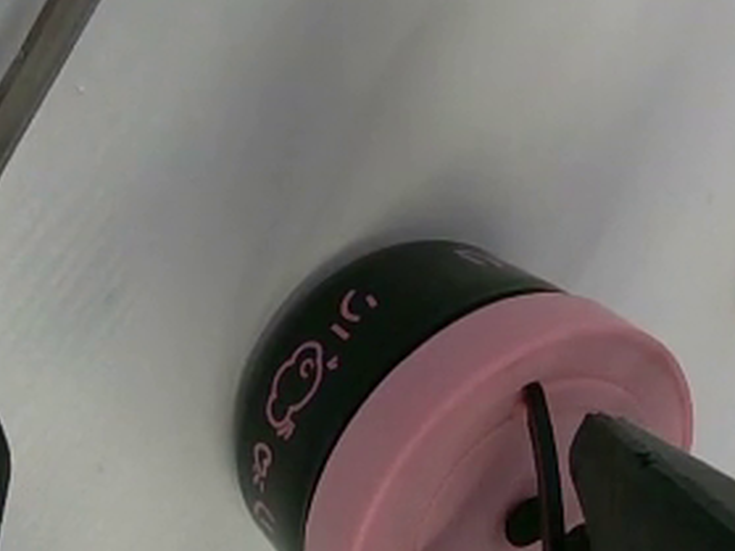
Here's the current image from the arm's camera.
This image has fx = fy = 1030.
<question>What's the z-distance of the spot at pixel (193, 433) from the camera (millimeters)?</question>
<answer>It's 306 millimetres away.</answer>
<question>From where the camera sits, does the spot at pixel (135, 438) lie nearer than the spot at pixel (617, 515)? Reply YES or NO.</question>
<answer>NO</answer>
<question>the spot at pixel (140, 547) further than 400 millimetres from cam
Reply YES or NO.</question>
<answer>NO</answer>
